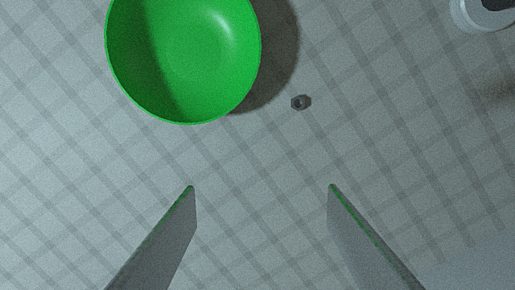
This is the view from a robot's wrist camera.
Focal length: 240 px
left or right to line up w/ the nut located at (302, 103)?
right
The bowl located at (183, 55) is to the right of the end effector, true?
no
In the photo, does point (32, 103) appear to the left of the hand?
yes
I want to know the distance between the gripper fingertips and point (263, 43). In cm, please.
28.1 cm
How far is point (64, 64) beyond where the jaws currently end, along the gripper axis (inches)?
10.0 in
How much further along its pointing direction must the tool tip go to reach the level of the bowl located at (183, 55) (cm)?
24.9 cm
